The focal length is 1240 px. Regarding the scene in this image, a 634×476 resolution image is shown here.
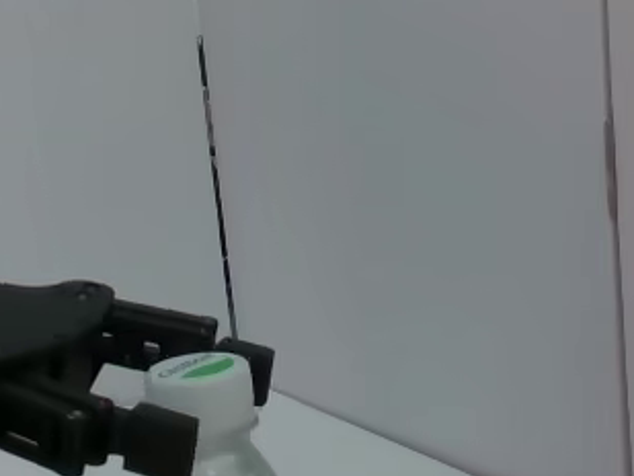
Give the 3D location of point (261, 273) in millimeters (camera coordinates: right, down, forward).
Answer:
(-41, 27, 914)

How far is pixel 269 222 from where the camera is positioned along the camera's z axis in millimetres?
886

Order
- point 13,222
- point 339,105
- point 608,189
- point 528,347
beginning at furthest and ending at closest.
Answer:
point 13,222 → point 339,105 → point 528,347 → point 608,189

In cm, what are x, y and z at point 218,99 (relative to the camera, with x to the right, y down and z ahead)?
(-7.3, -10.3, 91.6)

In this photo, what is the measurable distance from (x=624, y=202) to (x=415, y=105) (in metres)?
0.162

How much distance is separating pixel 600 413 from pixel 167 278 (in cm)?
39.6

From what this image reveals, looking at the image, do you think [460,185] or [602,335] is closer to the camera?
[602,335]

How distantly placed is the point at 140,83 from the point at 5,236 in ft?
0.488

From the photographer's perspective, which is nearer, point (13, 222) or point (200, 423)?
point (200, 423)

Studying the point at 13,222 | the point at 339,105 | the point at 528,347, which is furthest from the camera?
the point at 13,222

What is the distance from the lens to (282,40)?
0.822 metres

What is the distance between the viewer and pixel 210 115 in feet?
3.051

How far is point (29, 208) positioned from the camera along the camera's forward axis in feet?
2.855

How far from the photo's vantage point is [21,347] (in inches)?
14.07

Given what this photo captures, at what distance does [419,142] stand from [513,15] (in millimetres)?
112

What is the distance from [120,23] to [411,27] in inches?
10.67

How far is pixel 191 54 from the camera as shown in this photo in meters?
0.917

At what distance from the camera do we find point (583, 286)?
0.624 m

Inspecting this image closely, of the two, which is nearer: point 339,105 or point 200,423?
point 200,423

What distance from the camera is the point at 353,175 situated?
781 millimetres

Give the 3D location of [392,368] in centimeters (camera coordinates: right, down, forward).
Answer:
(4.8, 8.2, 78.5)

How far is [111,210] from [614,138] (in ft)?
1.401

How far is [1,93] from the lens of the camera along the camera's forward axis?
849mm
